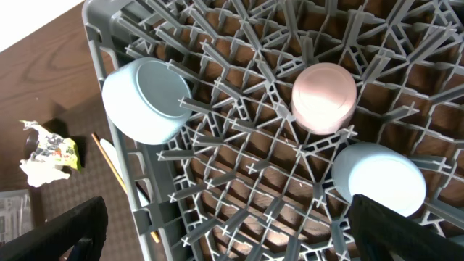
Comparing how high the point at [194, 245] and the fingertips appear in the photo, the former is lower.
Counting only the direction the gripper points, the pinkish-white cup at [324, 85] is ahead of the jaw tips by 14cm.
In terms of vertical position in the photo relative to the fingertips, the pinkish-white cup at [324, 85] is further up.
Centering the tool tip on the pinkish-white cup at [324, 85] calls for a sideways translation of 9cm right.
